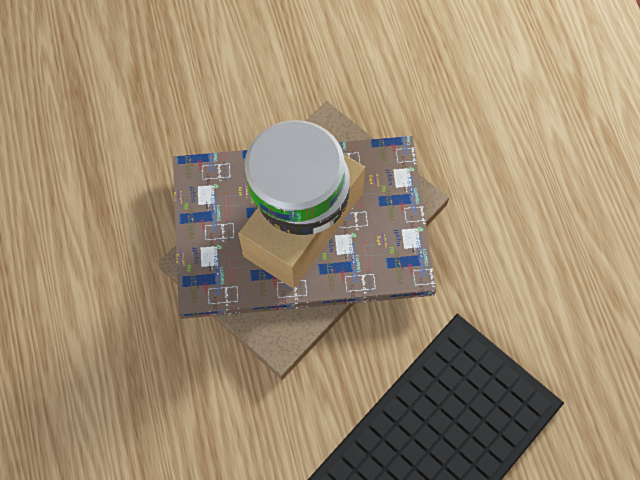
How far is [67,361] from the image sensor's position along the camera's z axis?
860 millimetres

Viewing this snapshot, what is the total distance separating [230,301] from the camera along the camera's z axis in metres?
0.84

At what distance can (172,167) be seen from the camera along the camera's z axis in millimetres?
937

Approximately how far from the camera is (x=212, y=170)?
896 millimetres

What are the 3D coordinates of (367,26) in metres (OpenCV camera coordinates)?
(0.054, -0.241, 1.002)

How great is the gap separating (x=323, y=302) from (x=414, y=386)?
117mm

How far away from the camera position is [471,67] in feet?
3.22

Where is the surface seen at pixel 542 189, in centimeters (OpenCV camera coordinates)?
(23.2, -5.3, 92.6)

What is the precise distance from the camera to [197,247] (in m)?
0.86

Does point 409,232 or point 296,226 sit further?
point 409,232

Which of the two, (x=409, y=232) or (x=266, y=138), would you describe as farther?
(x=409, y=232)

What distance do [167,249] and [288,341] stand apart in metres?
0.16

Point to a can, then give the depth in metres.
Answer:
[294,170], 0.749 metres

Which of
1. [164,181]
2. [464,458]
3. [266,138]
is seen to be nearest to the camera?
[266,138]

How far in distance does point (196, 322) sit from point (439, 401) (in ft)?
0.81

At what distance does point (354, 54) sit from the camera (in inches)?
38.90

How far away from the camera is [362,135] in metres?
0.93

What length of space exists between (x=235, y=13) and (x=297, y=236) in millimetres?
336
